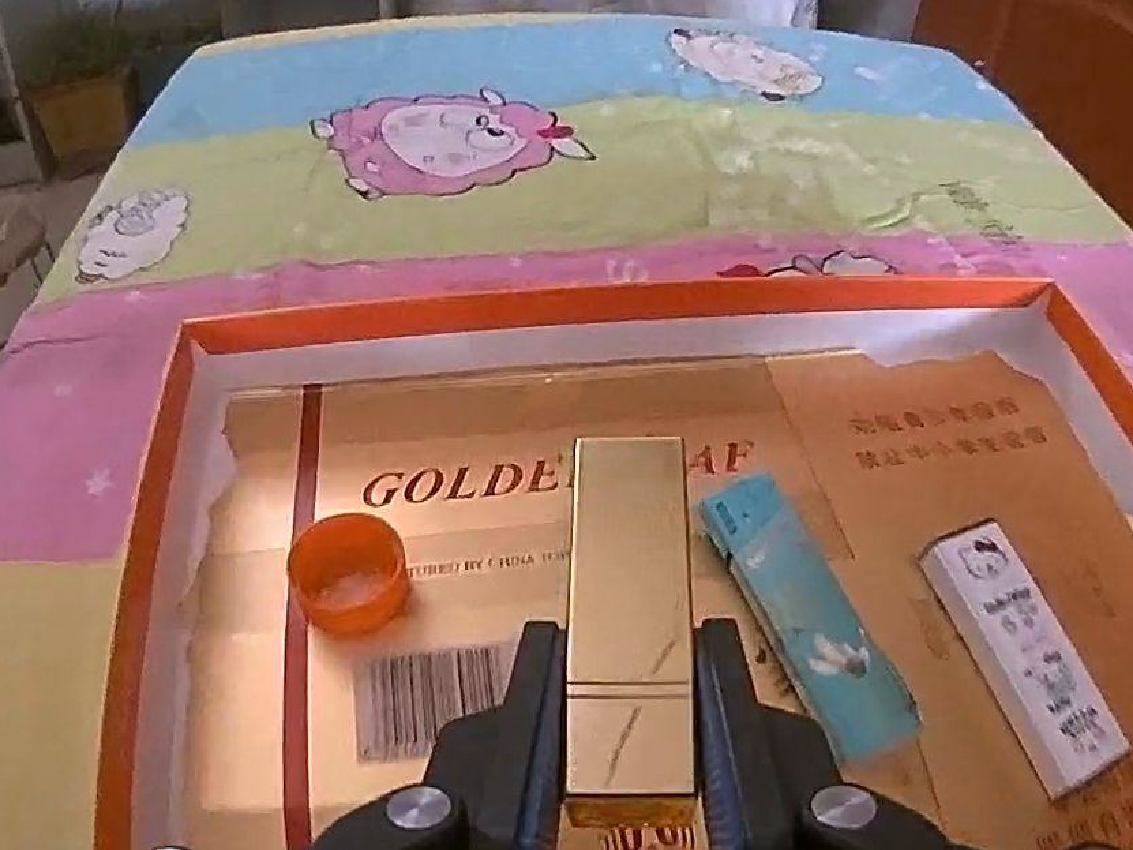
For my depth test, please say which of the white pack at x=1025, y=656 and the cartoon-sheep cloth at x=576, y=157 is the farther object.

the cartoon-sheep cloth

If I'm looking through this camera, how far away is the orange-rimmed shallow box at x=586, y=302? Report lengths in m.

approximately 0.25 metres

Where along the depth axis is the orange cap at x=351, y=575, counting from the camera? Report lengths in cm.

approximately 20 centimetres

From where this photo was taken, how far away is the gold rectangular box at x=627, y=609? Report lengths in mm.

approximately 116 millimetres

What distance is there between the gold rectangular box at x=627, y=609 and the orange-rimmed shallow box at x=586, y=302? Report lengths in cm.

approximately 15 centimetres

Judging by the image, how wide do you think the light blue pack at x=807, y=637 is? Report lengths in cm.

approximately 2 centimetres

